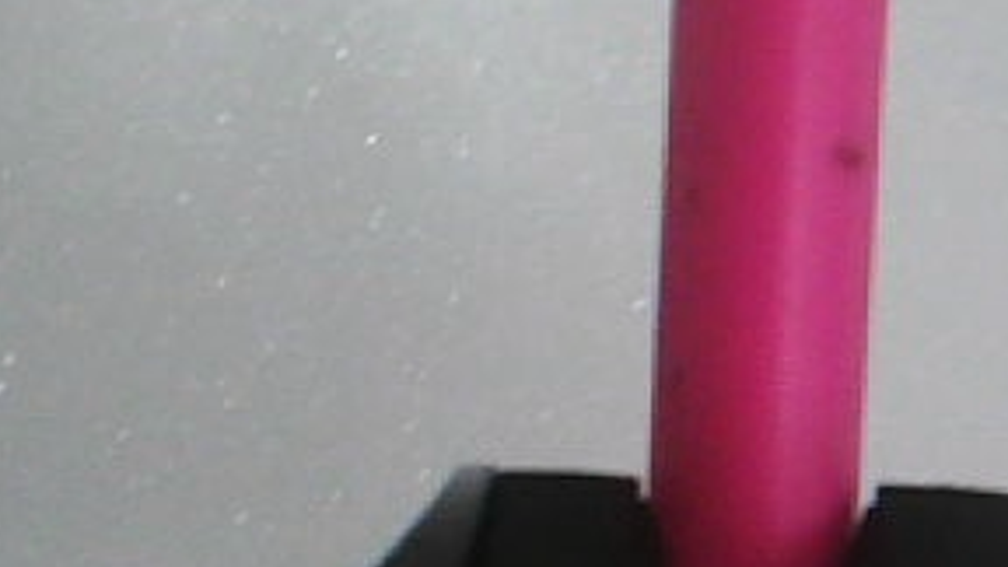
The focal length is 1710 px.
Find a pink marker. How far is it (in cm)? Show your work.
Pixel: (778, 96)
Endpoints: (651, 418), (861, 428)
Size in the image = √((861 − 651)² + (428 − 418)²) = 210 px
Actual size ≈ 1.4 cm
Depth = focal length × actual size ÷ size in the image = 1710 × 1.4 ÷ 210 = 11.4 cm
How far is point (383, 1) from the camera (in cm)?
21.6
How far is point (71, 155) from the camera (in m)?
0.209
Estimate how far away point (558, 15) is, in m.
0.219
